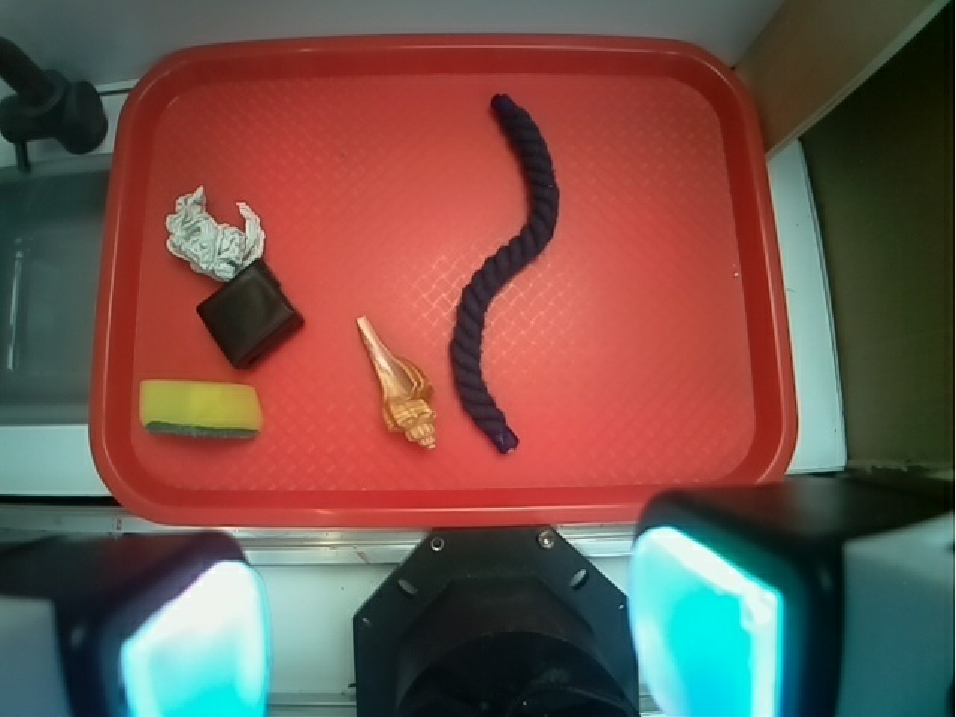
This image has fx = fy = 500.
If we cropped this photo down to only its right half, would the sponge still be in it?
Options: yes | no
no
If the robot kept only the left half of the image, would the part of the tray at (638,350) still be visible?
Options: no | yes
no
Is the tray at (638,350) more likely than the sponge to fit entirely within the robot hand?
Options: yes | no
no
Claim one: the tray at (638,350) is bigger than the sponge. Claim two: the sponge is bigger than the tray at (638,350). Which claim is false, claim one or claim two?
Options: claim one | claim two
claim two
Cropping away the half of the image without the sponge, which half would be kept, left or right?
Options: right | left
left
